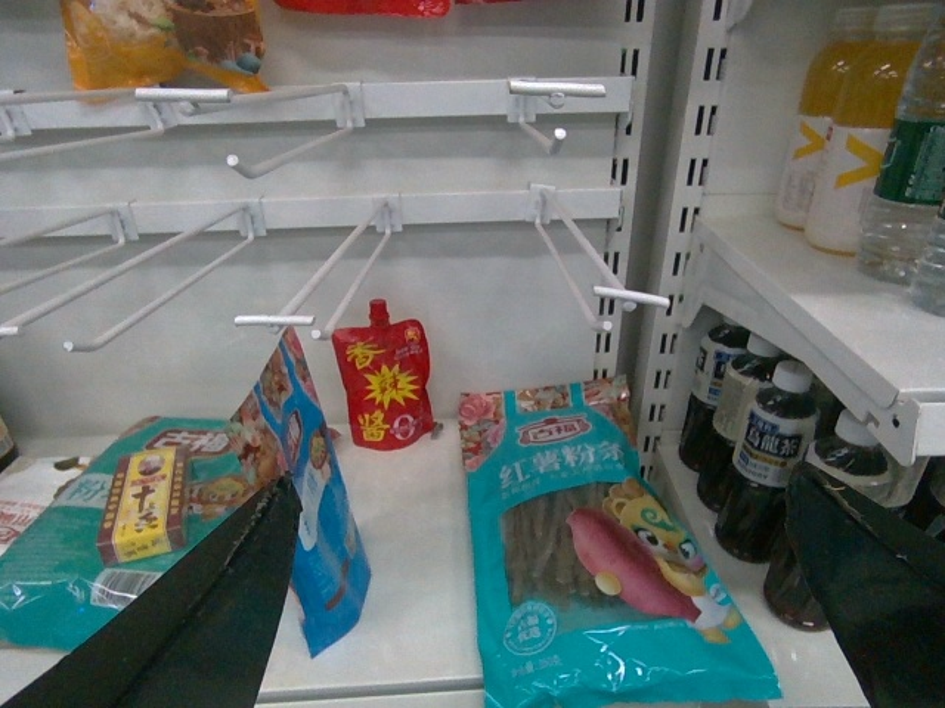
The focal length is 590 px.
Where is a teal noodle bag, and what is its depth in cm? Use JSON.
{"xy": [600, 546], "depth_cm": 48.0}
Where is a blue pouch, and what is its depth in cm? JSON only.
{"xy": [318, 516], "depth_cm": 43.7}
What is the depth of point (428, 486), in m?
0.623
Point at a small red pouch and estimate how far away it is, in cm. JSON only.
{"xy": [383, 378], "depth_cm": 64.3}
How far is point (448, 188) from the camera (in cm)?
58.4
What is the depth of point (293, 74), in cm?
52.2
